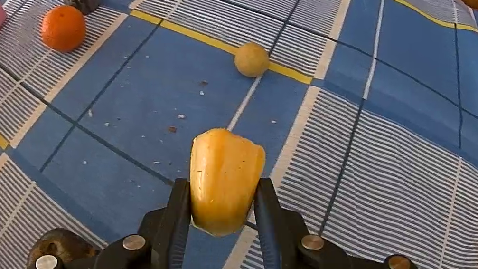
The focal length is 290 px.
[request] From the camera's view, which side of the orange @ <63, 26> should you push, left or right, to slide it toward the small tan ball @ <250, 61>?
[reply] left
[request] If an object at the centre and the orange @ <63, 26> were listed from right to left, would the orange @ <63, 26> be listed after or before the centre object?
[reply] after
